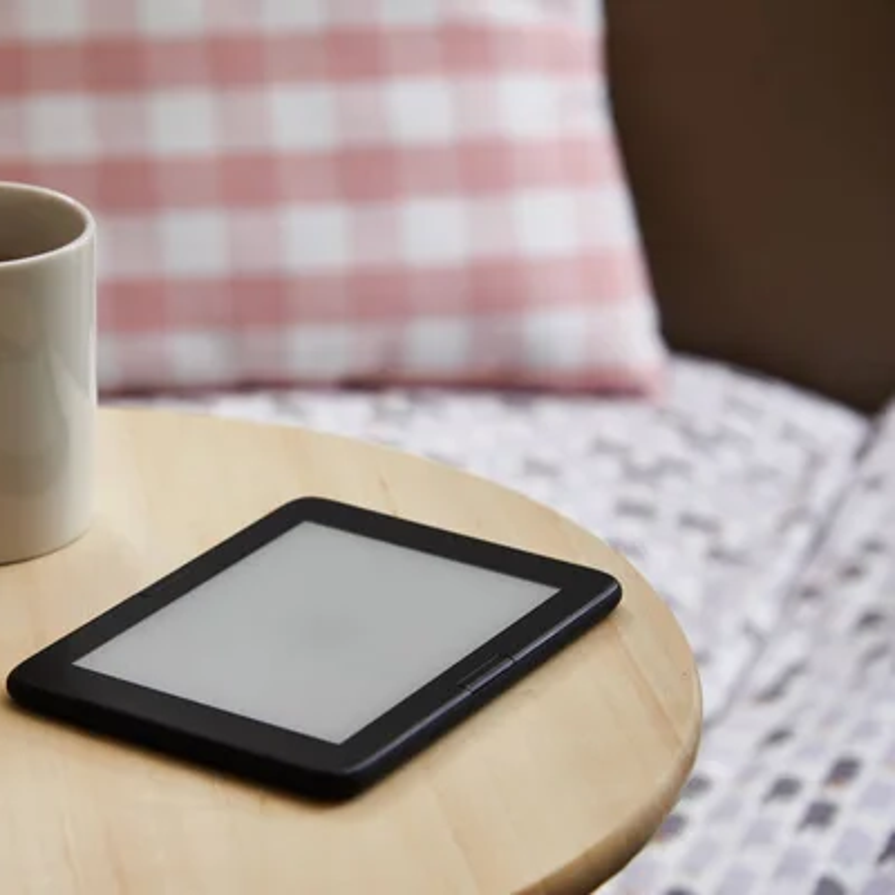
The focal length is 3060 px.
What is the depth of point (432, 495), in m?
0.993
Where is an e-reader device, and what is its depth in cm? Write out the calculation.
Position in the image: (316, 645)
Edges: (12, 694), (616, 596)
Apparent span = √((616 − 12)² + (694 − 596)²) = 612 px
Physical span ≈ 17.5 cm
Depth = focal length × physical span ÷ apparent span = 3060 × 17.5 ÷ 612 = 87.5 cm
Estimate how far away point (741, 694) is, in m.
1.263
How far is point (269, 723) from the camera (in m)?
0.837
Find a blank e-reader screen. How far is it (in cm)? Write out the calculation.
Position in the image: (316, 629)
Edges: (79, 665), (558, 589)
Apparent span = √((558 − 79)² + (665 − 589)²) = 485 px
Physical span ≈ 14.0 cm
Depth = focal length × physical span ÷ apparent span = 3060 × 14.0 ÷ 485 = 88.3 cm
